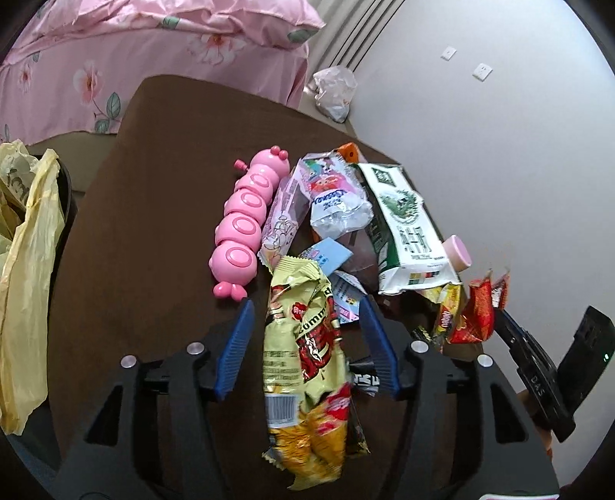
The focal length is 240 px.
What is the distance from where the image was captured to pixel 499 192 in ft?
1.984

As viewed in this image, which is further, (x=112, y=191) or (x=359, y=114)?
(x=359, y=114)

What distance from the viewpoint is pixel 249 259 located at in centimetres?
14.7

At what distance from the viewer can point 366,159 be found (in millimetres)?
409

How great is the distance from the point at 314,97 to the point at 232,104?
1696 millimetres

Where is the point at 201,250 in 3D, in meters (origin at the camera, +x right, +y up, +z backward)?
(-0.072, -0.003, -0.154)

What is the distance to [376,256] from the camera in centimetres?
20.6

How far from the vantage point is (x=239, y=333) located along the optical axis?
0.088m

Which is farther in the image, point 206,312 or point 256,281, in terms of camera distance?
point 256,281

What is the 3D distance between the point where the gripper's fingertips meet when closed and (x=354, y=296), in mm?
79

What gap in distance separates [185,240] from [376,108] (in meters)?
1.619

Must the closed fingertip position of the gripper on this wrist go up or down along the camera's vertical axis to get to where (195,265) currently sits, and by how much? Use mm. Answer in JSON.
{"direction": "up", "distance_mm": 21}

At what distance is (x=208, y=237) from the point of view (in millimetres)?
162

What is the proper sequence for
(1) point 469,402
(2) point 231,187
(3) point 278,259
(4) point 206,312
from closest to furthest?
(1) point 469,402 < (4) point 206,312 < (3) point 278,259 < (2) point 231,187

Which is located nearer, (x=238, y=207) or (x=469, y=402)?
(x=469, y=402)

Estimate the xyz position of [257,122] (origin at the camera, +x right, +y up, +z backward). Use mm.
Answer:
(-63, 165, -281)

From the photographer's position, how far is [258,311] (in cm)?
15.4

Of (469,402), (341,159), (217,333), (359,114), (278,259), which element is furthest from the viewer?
(359,114)

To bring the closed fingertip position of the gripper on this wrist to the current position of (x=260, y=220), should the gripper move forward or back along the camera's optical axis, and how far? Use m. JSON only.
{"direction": "forward", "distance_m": 0.038}

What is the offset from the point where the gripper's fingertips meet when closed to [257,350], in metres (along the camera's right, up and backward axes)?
(-0.030, -0.032, -0.008)

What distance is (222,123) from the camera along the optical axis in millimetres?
243

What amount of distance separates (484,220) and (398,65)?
1.222 meters

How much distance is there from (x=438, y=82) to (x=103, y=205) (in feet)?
4.516

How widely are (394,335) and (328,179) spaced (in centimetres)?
15.3

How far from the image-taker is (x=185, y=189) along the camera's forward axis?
0.560ft

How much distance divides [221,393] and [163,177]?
0.564 feet

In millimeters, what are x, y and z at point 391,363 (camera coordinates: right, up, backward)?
(29, -40, -69)
